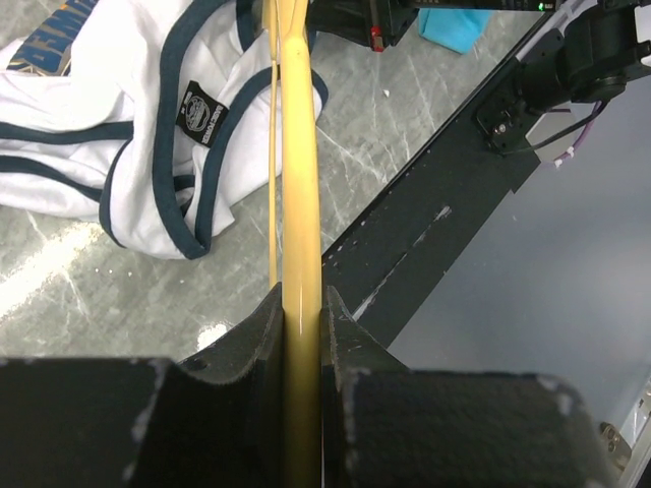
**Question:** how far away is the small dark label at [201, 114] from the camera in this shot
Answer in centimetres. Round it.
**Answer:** 32 cm

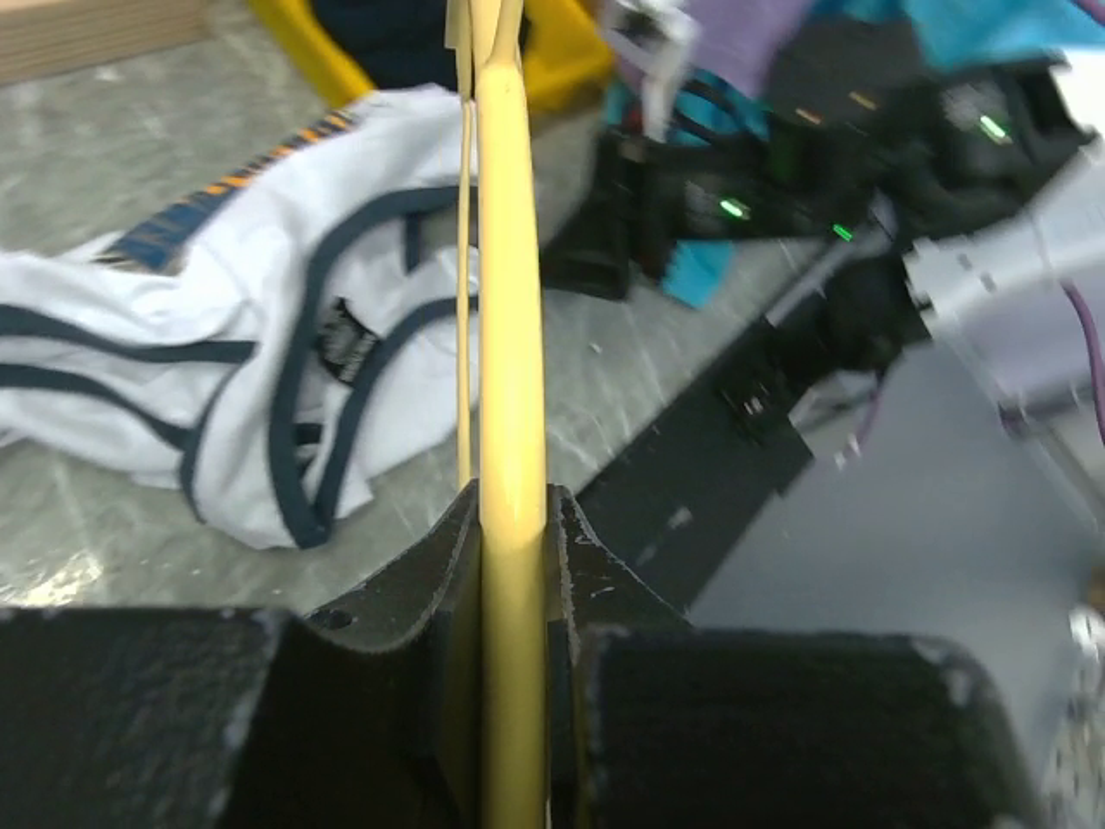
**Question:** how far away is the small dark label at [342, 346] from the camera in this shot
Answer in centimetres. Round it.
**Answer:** 39 cm

